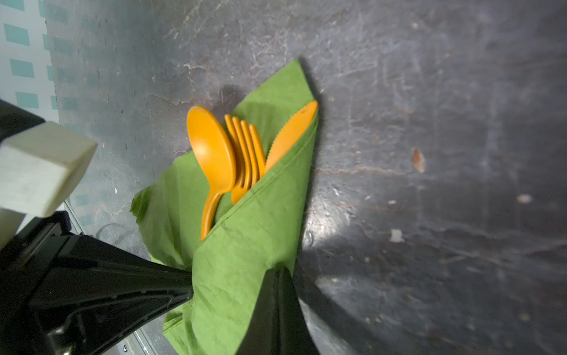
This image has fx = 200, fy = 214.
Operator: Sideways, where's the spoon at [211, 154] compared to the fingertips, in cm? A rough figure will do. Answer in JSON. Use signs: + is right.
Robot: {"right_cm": -3}
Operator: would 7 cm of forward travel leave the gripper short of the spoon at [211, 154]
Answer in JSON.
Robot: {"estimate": false}
